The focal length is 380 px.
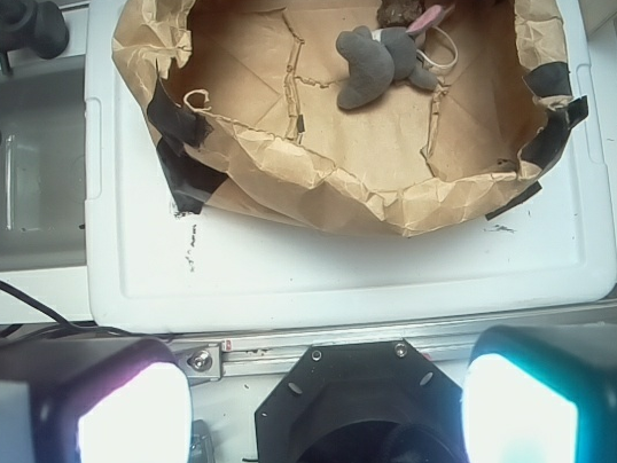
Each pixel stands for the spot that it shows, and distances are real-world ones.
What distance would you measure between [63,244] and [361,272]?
0.25 metres

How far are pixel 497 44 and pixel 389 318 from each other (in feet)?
0.75

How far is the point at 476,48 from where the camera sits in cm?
28.9

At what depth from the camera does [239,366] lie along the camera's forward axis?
28.6 centimetres

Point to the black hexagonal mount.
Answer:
(356, 418)

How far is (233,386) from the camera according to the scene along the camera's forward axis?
0.937 ft

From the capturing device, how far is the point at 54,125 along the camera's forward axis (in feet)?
1.04

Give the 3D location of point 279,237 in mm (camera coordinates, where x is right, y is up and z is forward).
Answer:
(-22, -5, 290)

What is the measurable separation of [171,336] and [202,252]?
70mm

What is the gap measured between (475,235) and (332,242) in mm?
110

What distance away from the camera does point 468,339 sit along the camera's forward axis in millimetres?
282

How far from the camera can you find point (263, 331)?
288 mm

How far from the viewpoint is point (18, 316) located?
0.30 meters

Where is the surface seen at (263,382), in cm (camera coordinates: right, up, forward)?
(-3.4, -11.4, 28.5)

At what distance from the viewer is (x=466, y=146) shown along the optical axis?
287mm

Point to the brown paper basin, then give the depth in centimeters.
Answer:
(343, 183), 18.1 centimeters

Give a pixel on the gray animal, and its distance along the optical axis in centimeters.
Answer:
[375, 62], 25.8 centimeters

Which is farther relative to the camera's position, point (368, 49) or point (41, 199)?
point (41, 199)
